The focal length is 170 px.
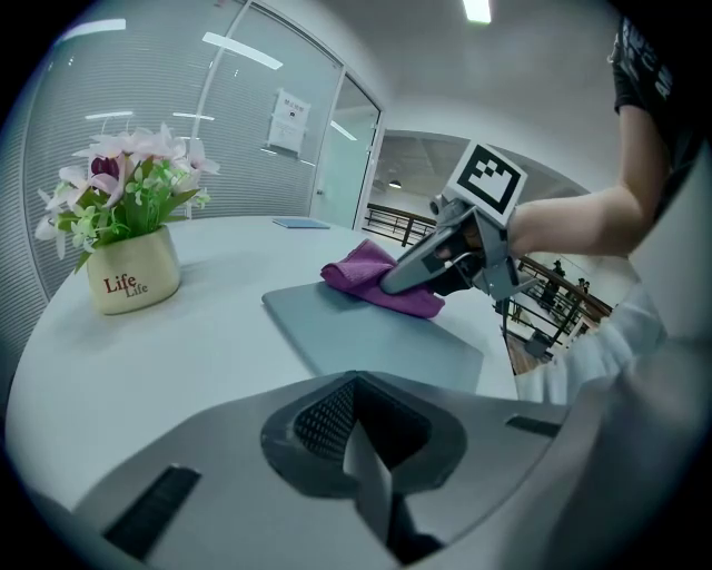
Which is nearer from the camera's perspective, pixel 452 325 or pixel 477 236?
pixel 477 236

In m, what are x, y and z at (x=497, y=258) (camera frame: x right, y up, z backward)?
(0.135, 0.026, -0.131)

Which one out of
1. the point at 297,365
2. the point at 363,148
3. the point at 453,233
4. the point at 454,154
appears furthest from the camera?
the point at 454,154

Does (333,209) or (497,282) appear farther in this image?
(333,209)

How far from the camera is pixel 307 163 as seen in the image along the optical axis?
53.04 inches

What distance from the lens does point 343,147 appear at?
1.720 metres

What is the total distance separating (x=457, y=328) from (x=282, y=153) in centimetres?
164.3

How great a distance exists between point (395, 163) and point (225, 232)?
4656 millimetres

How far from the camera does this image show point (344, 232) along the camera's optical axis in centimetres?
73.1

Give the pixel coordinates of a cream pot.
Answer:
(134, 273)

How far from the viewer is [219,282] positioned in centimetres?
19.7

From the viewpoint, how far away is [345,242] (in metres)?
0.553

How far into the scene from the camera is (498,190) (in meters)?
0.111

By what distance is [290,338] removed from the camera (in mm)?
140

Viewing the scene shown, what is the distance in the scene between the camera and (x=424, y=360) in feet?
0.473

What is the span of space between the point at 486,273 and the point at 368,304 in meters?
0.141

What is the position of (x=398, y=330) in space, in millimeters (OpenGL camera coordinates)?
(47, -47, -177)

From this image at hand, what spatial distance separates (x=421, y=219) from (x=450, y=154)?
107.51 inches
